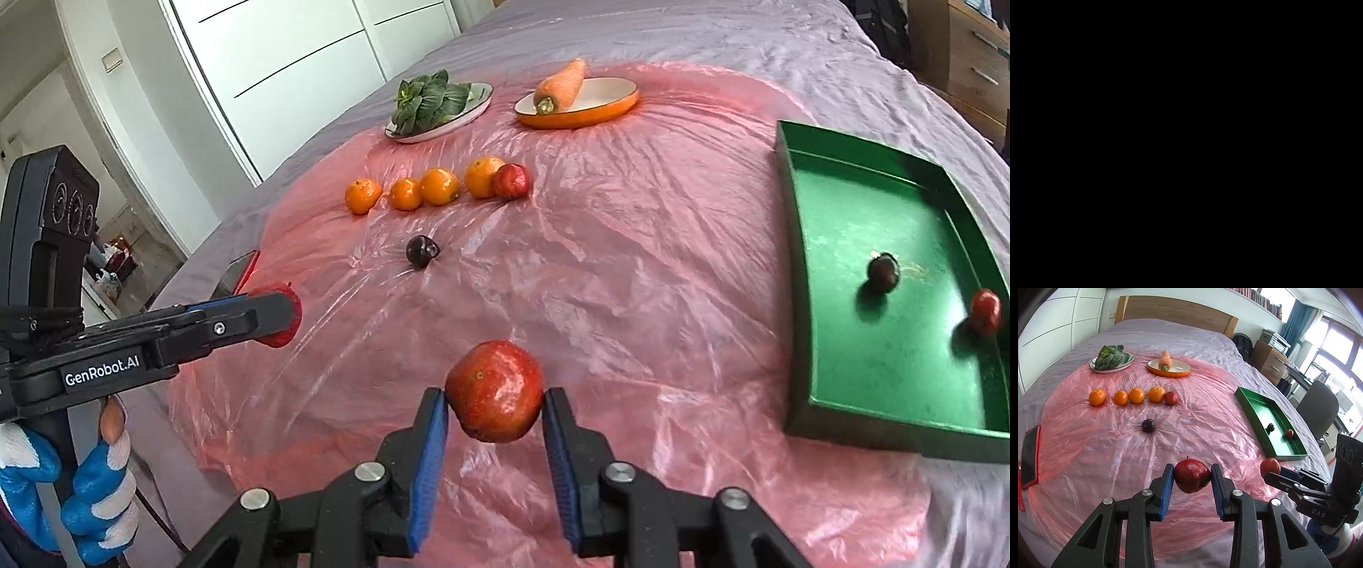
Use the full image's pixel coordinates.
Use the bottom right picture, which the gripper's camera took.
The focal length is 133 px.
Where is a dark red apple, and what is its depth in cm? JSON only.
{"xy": [1191, 478], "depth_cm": 10.6}
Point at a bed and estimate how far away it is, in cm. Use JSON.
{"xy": [1169, 335], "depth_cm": 87.4}
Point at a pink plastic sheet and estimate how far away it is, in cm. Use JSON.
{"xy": [1104, 460], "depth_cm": 18.2}
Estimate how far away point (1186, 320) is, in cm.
118.4
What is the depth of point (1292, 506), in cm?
21.2
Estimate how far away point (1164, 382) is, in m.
0.372
